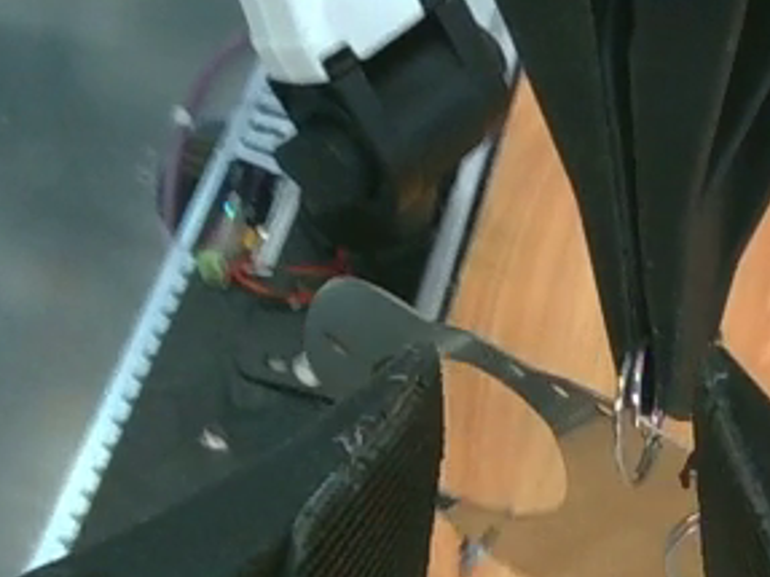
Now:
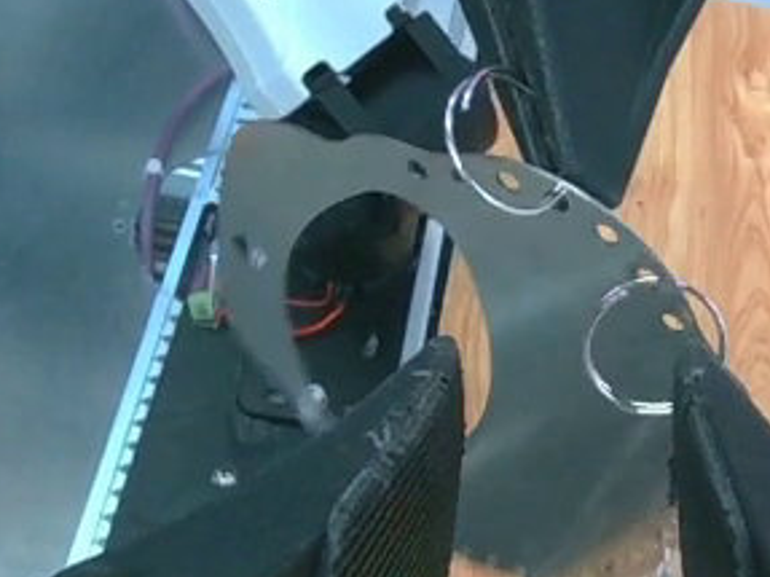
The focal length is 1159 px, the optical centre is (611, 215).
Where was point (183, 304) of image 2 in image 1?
[196, 261]
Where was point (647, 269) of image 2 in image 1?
moved
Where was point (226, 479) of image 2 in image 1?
[217, 443]
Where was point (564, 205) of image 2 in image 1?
moved
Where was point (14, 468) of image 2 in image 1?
[13, 411]
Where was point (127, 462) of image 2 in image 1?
[123, 418]
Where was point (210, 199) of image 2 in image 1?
[235, 155]
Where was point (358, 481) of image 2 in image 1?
on the gripper
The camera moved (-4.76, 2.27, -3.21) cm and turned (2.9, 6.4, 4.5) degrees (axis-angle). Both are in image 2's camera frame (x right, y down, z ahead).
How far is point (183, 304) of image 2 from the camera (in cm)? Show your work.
In image 1: (196, 261)
Lens distortion: small
Without the rotation = (196, 261) rotated by (-2.9, -6.4, -4.5) degrees = (49, 363)
Parallax in x = 49 - 183 = -134 px
Pixels from centre = 49 - 611 = -562 px
Depth = (focal length · move right - pixels from centre · move ahead) / parallax = (1159 · (-4.76) - (-562) · (-3.21)) / (-134) = (-5516.84 - 1804.02) / (-134) = -7320.86 / (-134) = 54.6 cm
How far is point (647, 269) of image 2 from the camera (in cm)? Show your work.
In image 1: it moved, so can't triangulate
Estimated depth ≈ 16.9 cm
